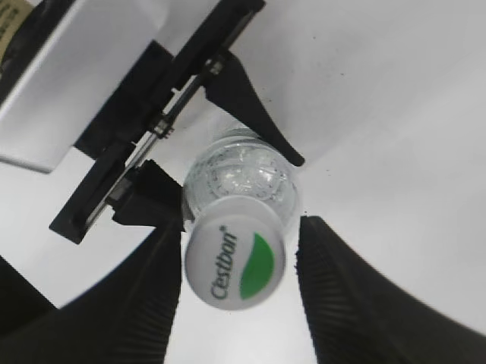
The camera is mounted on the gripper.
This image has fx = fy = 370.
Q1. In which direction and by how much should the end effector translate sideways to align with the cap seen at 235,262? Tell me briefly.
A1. 0.2 cm to the left.

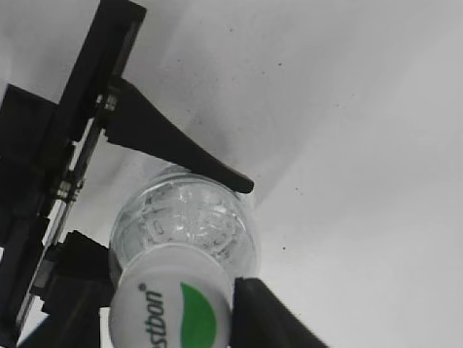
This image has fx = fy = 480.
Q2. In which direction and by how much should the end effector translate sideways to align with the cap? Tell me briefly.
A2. 0.1 cm to the right.

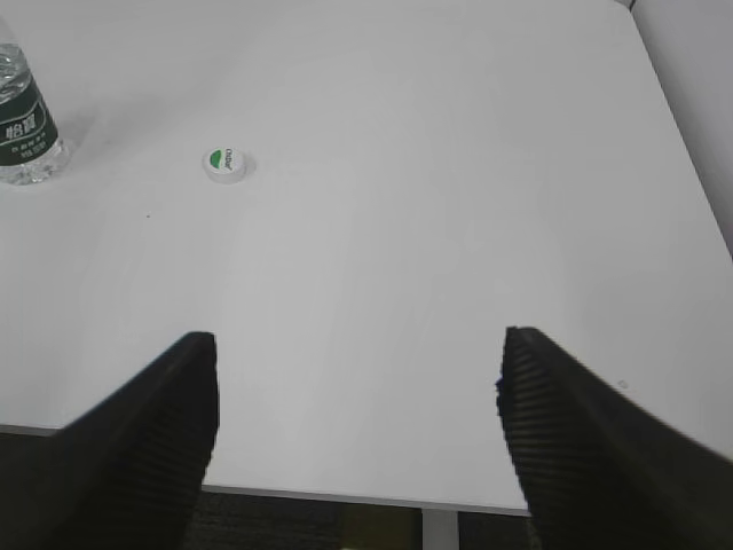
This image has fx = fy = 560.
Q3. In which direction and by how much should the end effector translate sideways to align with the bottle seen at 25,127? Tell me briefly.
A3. 23.4 cm to the left.

